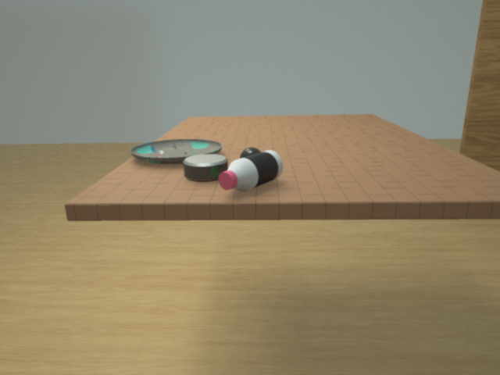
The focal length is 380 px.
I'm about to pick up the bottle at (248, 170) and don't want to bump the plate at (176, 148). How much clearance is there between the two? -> about 15.6 cm
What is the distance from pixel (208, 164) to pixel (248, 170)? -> about 10.4 cm
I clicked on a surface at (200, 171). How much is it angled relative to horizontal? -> about 90°
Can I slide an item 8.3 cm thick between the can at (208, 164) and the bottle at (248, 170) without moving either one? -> no
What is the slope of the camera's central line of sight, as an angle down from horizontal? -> about 18°
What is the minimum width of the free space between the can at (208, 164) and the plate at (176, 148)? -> about 4.3 cm
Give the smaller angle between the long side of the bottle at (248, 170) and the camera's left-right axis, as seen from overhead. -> about 52°
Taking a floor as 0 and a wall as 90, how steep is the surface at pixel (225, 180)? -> about 90°
